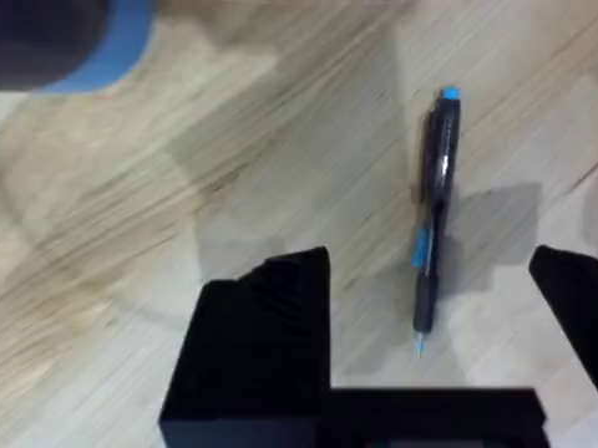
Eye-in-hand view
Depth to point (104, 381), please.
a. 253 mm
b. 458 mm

a. 253 mm

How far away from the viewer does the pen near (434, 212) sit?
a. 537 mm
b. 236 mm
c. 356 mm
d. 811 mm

b. 236 mm

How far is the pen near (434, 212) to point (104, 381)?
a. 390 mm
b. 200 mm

b. 200 mm

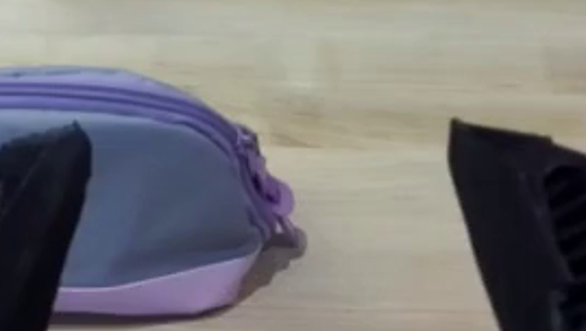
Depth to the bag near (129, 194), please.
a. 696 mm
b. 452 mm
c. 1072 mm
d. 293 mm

d. 293 mm

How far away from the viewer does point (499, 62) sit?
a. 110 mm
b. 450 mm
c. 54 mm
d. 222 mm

b. 450 mm

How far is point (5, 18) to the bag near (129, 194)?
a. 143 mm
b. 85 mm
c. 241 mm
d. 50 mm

c. 241 mm

